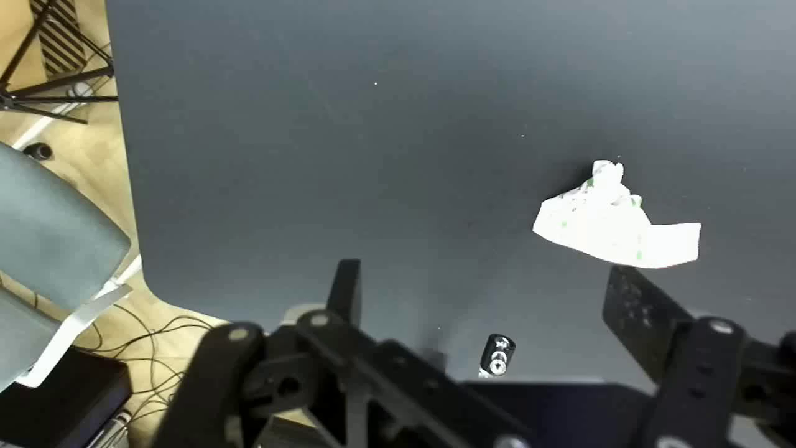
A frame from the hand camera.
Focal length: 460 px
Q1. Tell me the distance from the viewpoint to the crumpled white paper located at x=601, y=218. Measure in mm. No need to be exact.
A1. approx. 572 mm

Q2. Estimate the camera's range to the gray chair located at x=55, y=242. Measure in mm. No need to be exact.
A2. approx. 1309 mm

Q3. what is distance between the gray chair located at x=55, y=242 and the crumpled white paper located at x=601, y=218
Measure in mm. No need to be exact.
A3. approx. 1444 mm

